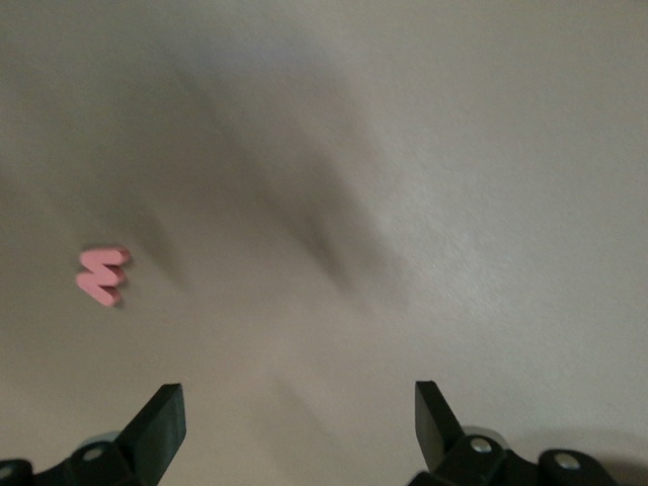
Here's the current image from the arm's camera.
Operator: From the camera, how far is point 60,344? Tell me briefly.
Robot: Looking through the camera, point 60,344 is about 24.8 centimeters away.
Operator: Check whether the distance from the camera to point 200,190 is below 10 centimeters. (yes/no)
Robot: no
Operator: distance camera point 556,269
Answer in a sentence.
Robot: Seen from the camera, point 556,269 lies at a depth of 22.5 centimeters.
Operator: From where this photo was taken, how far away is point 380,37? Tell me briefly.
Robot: The distance between the lens and point 380,37 is 20.1 centimeters.
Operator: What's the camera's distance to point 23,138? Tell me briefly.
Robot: The photo places point 23,138 at a depth of 21.8 centimeters.
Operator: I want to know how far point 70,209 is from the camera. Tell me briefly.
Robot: The camera is separated from point 70,209 by 22.7 centimeters.
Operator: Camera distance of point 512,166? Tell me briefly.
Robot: Point 512,166 appears at a camera distance of 21.3 centimeters.
